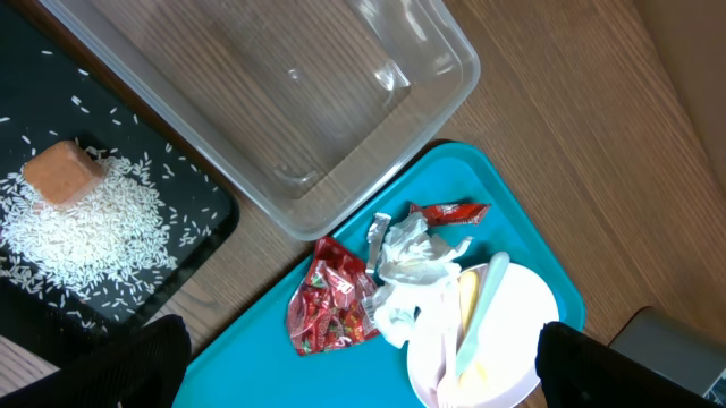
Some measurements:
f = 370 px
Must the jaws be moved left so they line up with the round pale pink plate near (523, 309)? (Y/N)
N

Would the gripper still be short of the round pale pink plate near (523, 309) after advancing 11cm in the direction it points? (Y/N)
Y

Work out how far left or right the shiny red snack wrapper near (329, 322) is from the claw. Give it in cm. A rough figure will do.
left 3

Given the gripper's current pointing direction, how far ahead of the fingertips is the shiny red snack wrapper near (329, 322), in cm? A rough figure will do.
19

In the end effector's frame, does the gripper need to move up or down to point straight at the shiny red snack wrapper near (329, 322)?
down

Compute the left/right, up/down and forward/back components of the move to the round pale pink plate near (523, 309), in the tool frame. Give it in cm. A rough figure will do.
right 18 / down 22 / forward 25

